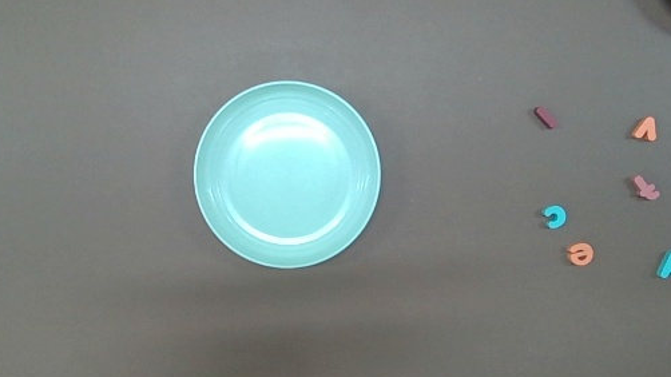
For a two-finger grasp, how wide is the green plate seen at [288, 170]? About 197 mm.
